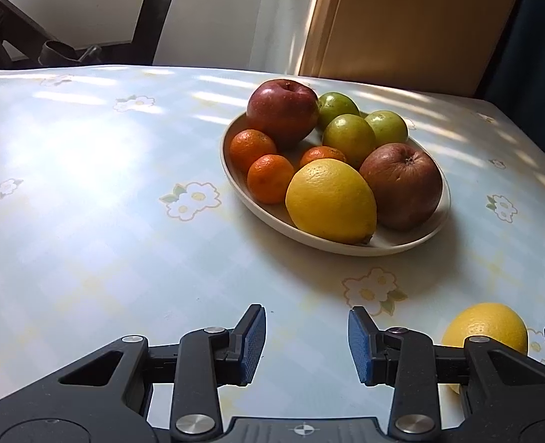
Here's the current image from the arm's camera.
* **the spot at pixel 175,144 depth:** 12.8 in
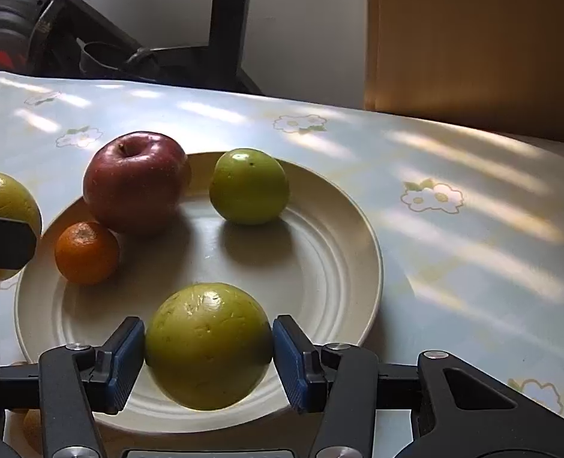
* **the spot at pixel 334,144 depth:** 14.1 in
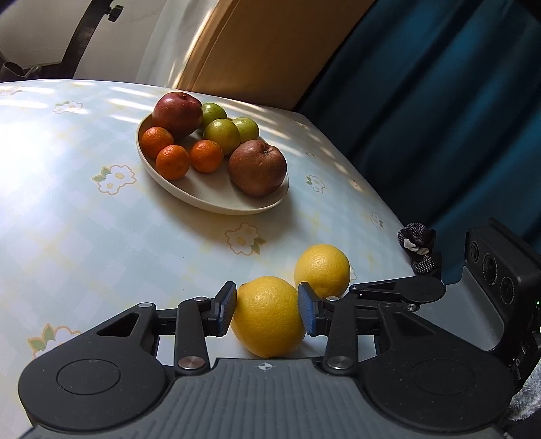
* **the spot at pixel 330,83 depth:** 23.6 in
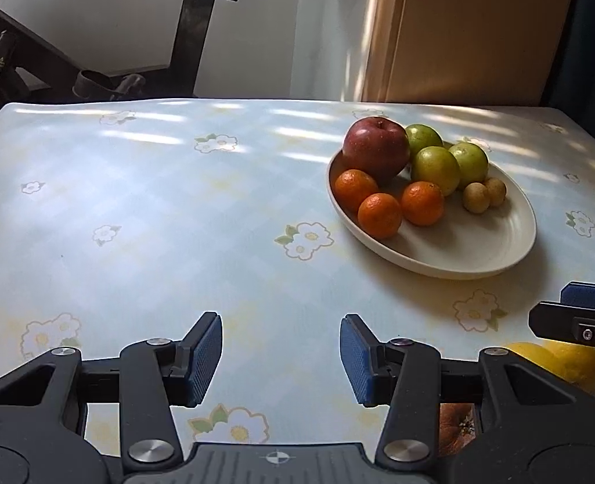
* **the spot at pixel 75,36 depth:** 37.0 in
